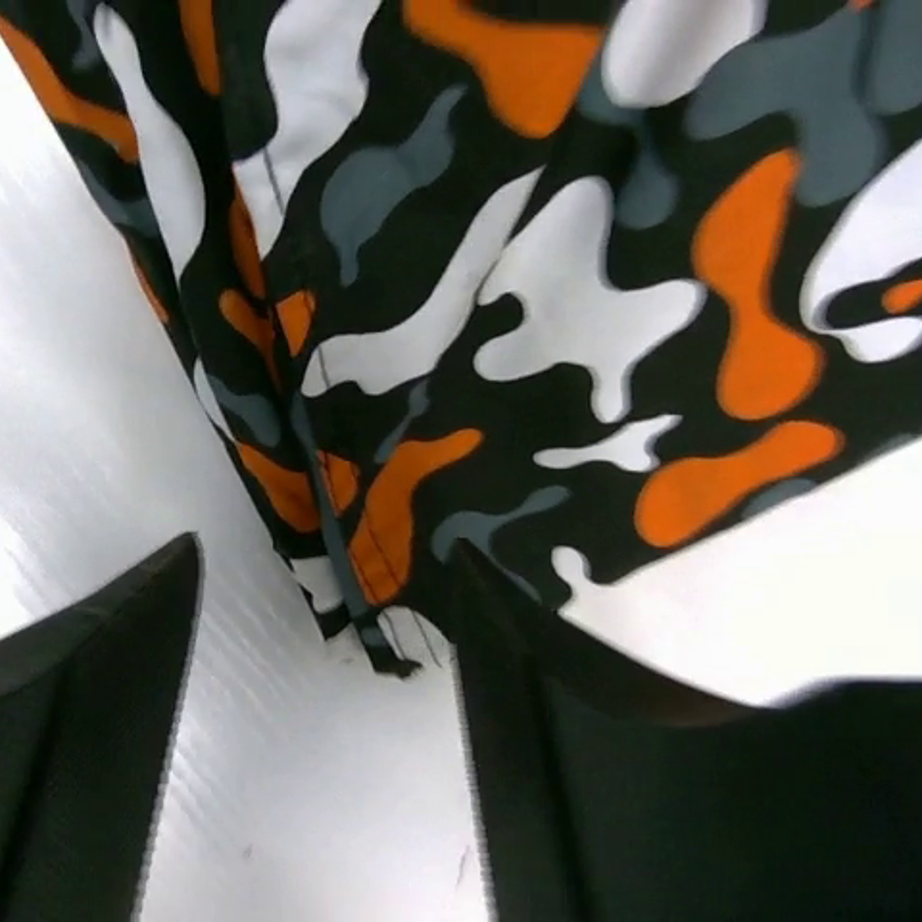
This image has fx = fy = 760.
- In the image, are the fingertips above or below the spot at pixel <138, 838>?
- Above.
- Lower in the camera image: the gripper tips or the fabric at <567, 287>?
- The gripper tips.
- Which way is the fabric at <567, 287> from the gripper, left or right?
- Right.
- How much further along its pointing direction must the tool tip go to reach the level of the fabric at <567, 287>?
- About 2.1 inches.
